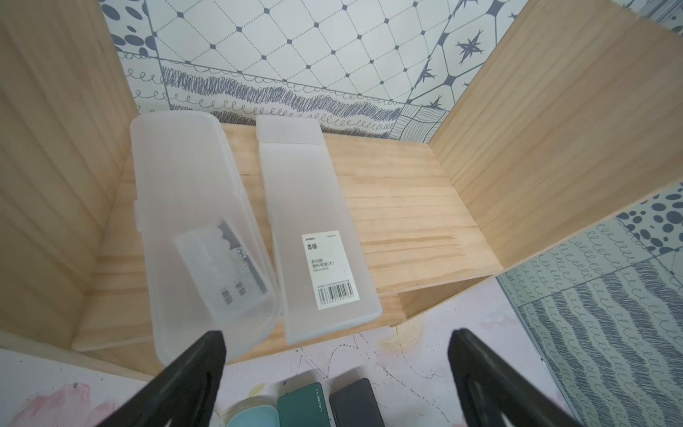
State the lateral offset of the dark green case at (302,408) with respect to the gripper tips. (in centimetres)
Answer:
5.1 to the left
In the wrist cam, what up/down offset separates the end effector's pointing axis from the dark green case at (302,408), in centimetres?
Answer:
32.3 down
How much approach distance remains between the fingertips and the dark green case at (302,408), in centimetres? Just the number.
Answer:
13.0
